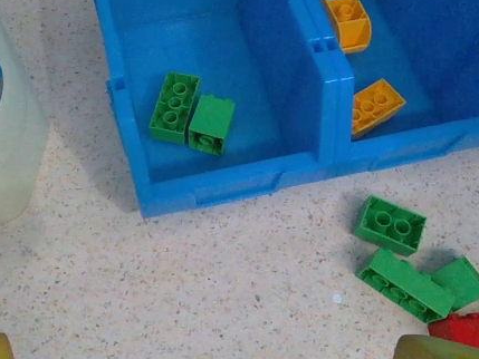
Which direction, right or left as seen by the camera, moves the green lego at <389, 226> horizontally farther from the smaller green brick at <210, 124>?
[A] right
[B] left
A
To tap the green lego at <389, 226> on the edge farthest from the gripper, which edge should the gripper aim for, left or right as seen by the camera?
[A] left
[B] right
B
